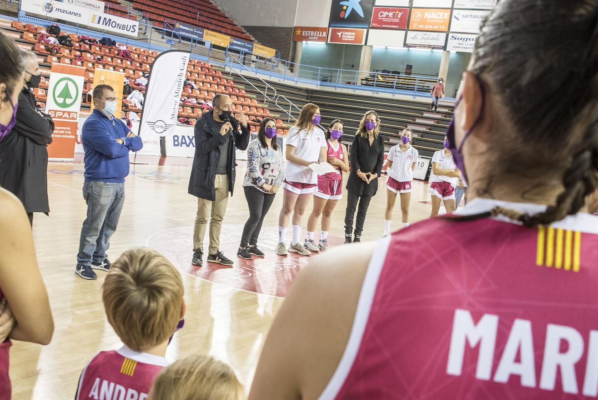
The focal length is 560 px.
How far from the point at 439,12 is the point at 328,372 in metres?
21.5

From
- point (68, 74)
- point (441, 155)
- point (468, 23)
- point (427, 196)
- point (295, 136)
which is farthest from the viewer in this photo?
point (468, 23)

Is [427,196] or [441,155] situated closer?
[441,155]

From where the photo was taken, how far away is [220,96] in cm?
514

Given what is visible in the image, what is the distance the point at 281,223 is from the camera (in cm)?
628

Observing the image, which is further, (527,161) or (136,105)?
(136,105)

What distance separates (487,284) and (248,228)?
5.27 meters

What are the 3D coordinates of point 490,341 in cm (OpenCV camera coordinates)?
(20, 14, 56)

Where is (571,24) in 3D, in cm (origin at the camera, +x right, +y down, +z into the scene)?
(29, -18, 59)

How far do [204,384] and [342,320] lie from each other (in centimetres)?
61

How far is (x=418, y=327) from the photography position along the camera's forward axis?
0.58 m

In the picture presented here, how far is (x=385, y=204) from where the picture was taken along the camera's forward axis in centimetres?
1133

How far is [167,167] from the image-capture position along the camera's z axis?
11749mm

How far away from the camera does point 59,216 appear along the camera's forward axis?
6.31m

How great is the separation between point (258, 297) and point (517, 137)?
4.25m

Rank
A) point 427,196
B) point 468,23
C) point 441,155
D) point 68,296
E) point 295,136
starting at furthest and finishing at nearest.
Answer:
1. point 468,23
2. point 427,196
3. point 441,155
4. point 295,136
5. point 68,296

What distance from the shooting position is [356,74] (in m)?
24.2

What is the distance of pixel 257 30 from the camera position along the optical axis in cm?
2606

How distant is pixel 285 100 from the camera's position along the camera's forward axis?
70.2ft

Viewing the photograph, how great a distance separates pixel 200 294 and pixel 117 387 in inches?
126

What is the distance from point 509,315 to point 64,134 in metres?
10.7

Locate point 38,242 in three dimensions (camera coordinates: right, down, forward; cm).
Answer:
(-246, 40, 526)

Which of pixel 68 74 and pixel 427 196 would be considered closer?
pixel 68 74
